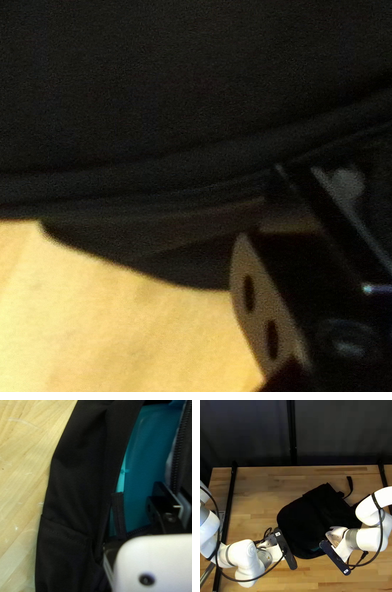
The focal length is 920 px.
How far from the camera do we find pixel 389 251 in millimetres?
141

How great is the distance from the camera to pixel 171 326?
29.2 cm

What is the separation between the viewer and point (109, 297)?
0.299m

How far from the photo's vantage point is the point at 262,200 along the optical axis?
0.546ft

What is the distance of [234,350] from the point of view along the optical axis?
28.6 cm

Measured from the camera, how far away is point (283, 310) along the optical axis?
135 millimetres

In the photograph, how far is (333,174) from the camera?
15.8 cm

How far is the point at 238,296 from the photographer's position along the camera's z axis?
160mm

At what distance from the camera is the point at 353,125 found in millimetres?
156
